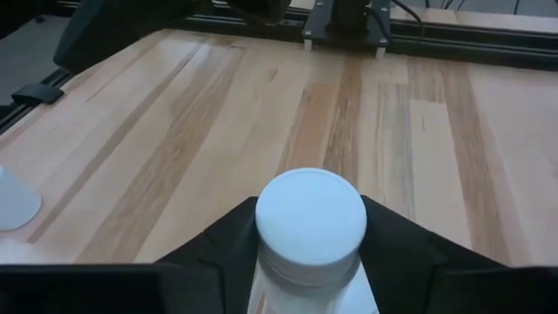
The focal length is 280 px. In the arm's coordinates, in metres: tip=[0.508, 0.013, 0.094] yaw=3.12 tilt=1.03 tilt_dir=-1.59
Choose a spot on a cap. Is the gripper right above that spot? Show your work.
Cap: pixel (266, 270)
Spot straight below the gripper: (306, 207)
Gap right in the picture ≈ -0.014 m
Gap up in the picture ≈ -0.023 m
Picture right, in the arm's axes = (cos(yaw), sin(yaw)) = (cos(3.12), sin(3.12)) = (-1.000, 0.022)
Picture up, in the arm's axes = (-sin(yaw), cos(yaw)) = (-0.022, -1.000)
Move = gap right · picture right + gap up · picture up = -0.014 · (-1.000, 0.022) + (-0.023) · (-0.022, -1.000) = (0.015, 0.023) m
New position = tip + move = (0.508, 0.013) + (0.015, 0.023) = (0.523, 0.036) m
Distance to move = √(0.015² + 0.023²) = 0.027 m
Lined up (within 0.02 m)? 0.027 ≥ 0.02, so no
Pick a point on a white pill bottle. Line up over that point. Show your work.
White pill bottle: pixel (309, 219)
Spot straight below the gripper: (306, 207)
Gap right in the picture ≈ -0.001 m
Gap up in the picture ≈ -0.013 m
Picture right, in the arm's axes = (cos(yaw), sin(yaw)) = (cos(3.12), sin(3.12)) = (-1.000, 0.022)
Picture up, in the arm's axes = (-sin(yaw), cos(yaw)) = (-0.022, -1.000)
Move = gap right · picture right + gap up · picture up = -0.001 · (-1.000, 0.022) + (-0.013) · (-0.022, -1.000) = (0.001, 0.013) m
New position = tip + move = (0.508, 0.013) + (0.001, 0.013) = (0.509, 0.026) m
Distance to move = √(0.001² + 0.013²) = 0.013 m
Lined up before moving (within 0.02 m)? 0.013 < 0.02, so yes
